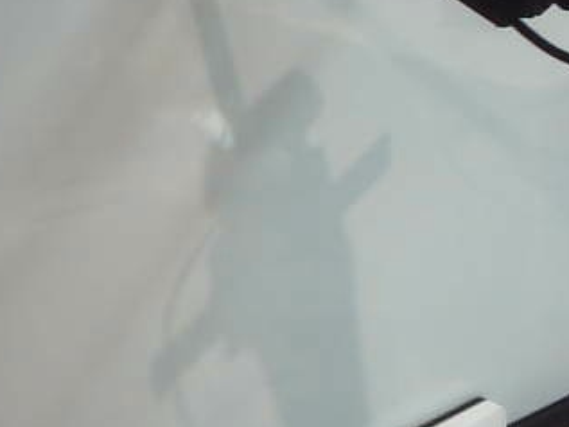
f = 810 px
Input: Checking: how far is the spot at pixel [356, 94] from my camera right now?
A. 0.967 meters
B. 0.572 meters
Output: B.
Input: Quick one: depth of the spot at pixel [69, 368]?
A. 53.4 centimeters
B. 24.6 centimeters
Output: A.
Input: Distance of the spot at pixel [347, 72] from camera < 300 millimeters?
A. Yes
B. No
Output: B.
